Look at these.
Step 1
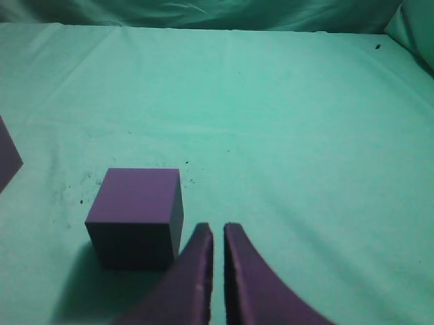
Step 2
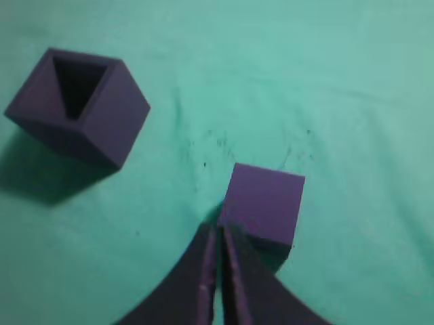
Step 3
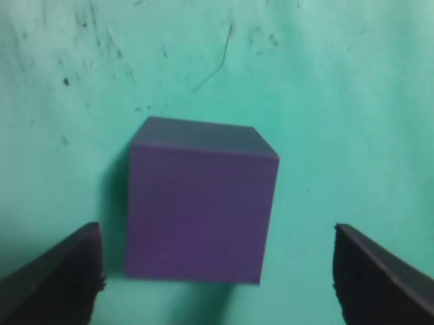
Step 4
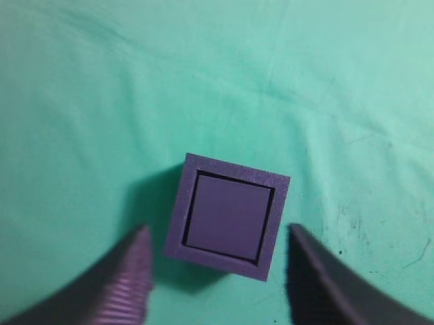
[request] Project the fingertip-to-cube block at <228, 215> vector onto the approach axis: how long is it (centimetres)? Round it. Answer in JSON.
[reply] {"estimate_cm": 10}
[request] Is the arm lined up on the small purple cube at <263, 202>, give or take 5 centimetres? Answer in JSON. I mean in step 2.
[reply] {"estimate": false}
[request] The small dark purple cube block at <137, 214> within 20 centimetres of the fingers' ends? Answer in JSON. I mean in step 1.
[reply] {"estimate": true}
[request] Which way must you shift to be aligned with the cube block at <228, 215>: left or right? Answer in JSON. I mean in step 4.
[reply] {"estimate": "right"}
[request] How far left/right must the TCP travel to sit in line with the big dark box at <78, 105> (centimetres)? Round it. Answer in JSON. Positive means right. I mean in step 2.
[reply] {"right_cm": -14}
